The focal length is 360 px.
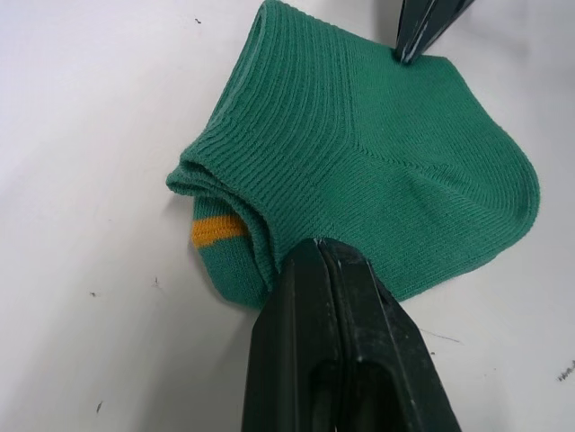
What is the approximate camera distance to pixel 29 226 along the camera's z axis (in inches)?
4.17

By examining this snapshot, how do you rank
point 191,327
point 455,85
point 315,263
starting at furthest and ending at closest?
point 455,85
point 191,327
point 315,263

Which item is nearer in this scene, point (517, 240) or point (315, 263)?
point (315, 263)

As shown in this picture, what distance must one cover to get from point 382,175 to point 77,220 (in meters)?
0.095

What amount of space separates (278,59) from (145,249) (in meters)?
0.071

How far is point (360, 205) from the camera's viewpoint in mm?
109

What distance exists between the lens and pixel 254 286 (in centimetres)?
8.9

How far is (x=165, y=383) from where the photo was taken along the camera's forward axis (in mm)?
90

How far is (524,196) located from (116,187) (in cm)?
13.1

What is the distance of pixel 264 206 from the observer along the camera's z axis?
0.091 metres

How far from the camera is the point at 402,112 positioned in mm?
129

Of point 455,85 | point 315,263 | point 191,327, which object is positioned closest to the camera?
point 315,263

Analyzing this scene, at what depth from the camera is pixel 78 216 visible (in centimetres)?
10.9

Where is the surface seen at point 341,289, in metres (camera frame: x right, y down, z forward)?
(0.010, 0.014, 0.066)

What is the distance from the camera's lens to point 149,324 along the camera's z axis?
9.6 centimetres

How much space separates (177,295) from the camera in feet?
0.327

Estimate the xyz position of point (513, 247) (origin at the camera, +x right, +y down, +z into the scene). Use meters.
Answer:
(0.080, 0.011, 0.123)

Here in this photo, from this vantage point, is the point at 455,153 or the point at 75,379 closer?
the point at 75,379

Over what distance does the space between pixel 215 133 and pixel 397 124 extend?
6.7 cm

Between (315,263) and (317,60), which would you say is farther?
(317,60)

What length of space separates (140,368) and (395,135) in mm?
105

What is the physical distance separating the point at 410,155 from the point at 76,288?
0.357 feet

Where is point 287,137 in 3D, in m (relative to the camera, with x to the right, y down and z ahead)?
(0.000, -0.023, 0.103)
